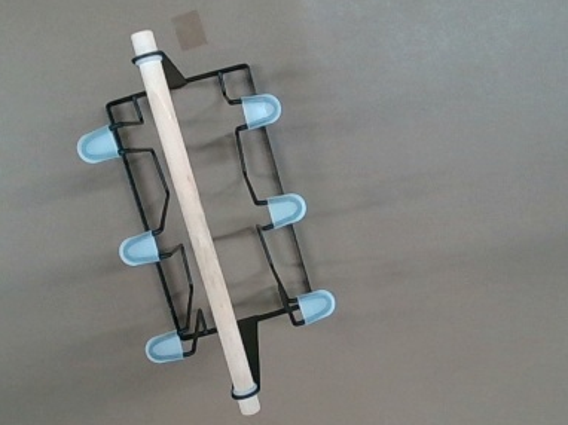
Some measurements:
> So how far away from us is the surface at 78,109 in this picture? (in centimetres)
Approx. 50.8 centimetres
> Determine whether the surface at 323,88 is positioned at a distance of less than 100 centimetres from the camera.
Yes
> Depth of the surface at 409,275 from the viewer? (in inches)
Approx. 21.6 inches
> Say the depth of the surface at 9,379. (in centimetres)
Approx. 53.4 centimetres
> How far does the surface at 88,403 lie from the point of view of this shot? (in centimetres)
Approx. 54.2 centimetres
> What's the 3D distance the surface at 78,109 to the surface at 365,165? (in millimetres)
Approx. 262 millimetres
